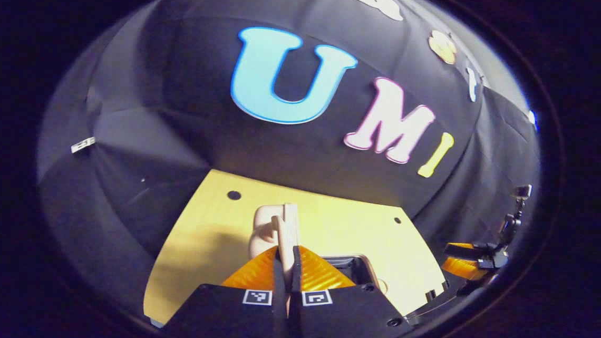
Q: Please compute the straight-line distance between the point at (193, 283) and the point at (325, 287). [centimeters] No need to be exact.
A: approx. 41 cm
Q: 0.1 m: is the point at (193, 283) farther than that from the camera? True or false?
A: true
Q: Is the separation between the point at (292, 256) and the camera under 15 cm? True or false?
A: true
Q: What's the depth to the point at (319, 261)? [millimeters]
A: approx. 102 mm
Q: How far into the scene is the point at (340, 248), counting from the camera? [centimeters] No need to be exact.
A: approx. 54 cm
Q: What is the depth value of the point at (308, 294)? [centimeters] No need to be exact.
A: approx. 6 cm
